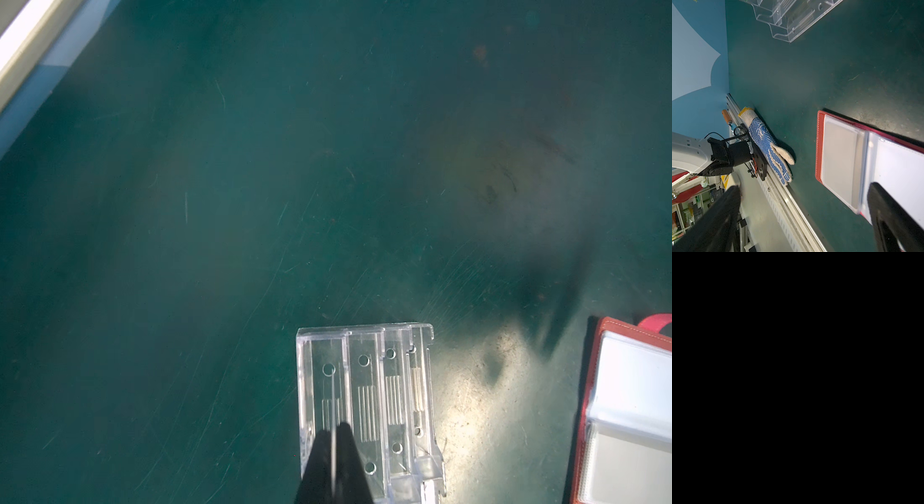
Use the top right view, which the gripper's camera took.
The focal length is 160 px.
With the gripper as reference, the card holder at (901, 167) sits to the right.
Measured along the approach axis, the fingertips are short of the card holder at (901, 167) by 4 cm.
